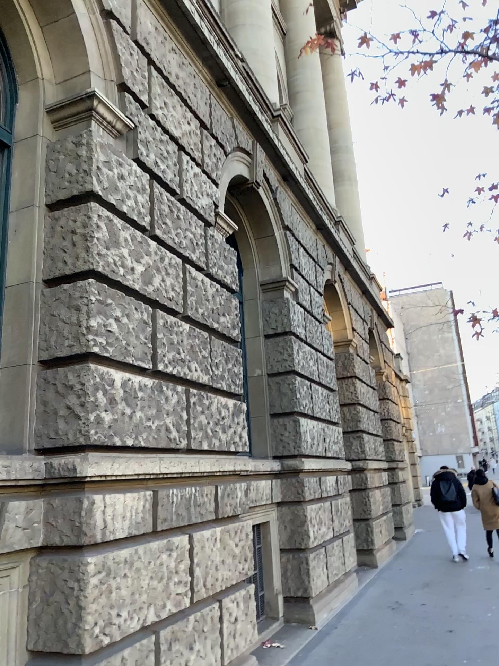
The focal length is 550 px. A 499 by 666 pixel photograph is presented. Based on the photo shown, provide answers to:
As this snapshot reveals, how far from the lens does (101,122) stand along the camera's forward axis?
357 cm

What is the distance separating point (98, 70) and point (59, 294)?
5.21 feet

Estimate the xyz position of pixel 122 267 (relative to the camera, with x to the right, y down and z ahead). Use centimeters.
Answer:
(-81, -37, 354)

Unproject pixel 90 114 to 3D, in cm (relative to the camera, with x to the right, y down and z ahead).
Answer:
(-103, -138, 360)

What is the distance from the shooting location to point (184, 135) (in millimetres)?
4773

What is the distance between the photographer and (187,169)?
470 cm

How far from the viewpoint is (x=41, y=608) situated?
9.42 ft

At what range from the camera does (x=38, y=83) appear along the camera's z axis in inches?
147

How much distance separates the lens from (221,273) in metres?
4.98

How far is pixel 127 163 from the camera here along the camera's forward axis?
377 cm

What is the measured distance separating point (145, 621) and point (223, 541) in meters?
1.20

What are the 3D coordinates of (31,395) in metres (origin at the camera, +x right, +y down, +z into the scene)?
(-1.23, 0.39, 3.12)

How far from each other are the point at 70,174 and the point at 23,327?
1032mm

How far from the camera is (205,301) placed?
180 inches

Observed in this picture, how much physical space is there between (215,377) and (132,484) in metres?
1.44

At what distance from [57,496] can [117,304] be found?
1.18m

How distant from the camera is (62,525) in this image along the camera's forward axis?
2.98m

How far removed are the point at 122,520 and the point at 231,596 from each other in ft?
5.14
